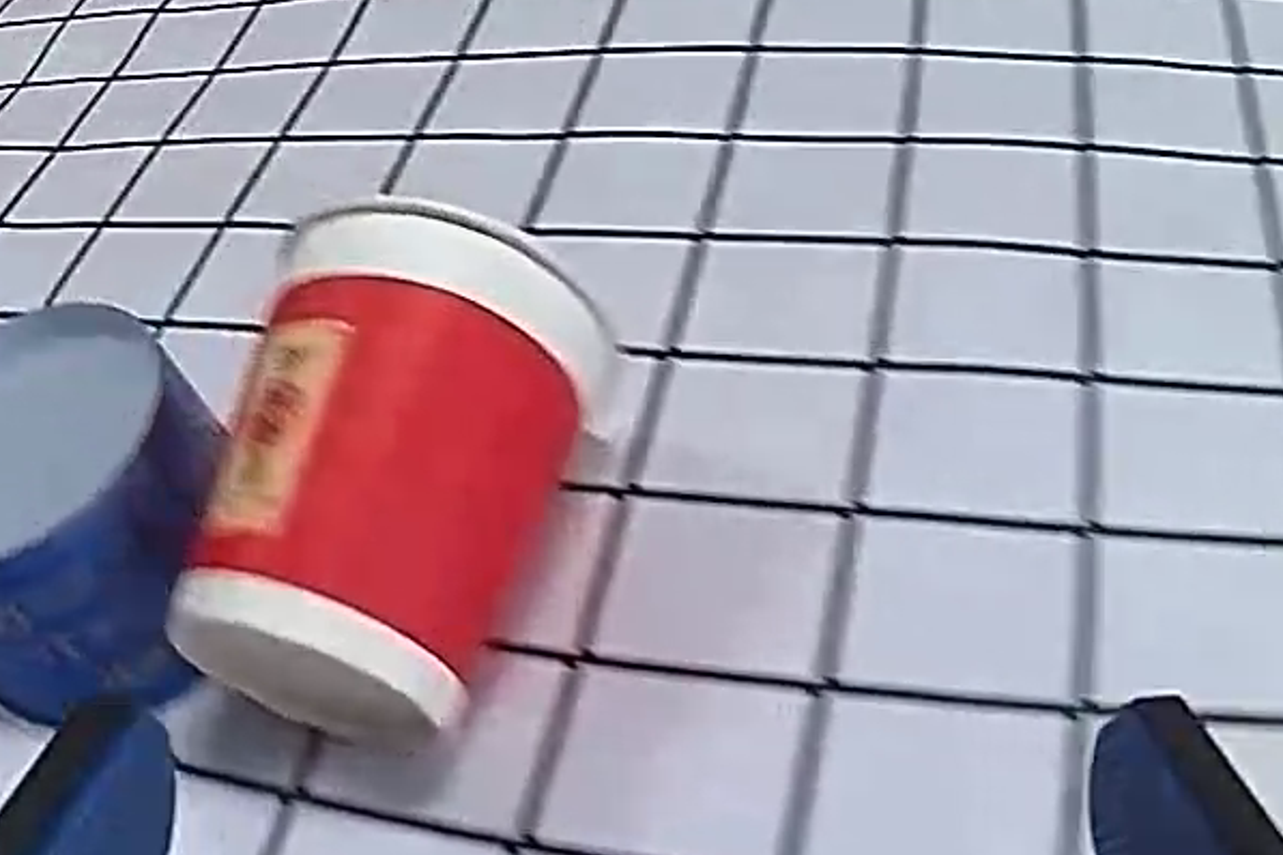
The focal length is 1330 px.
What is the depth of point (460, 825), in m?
0.22
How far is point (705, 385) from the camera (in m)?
0.28
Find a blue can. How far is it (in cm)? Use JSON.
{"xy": [46, 477], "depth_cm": 22.4}
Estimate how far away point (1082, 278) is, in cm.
27.8
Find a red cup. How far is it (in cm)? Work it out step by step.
Position in the image: (426, 379)
Edges: (308, 723), (484, 220)
Span in pixels = sqrt((484 - 308)^2 + (723 - 220)^2) = 533 px
Real span: about 9.0 cm
Depth = focal length * real span / span in pixels = 1330 * 9.0 / 533 = 22.5 cm
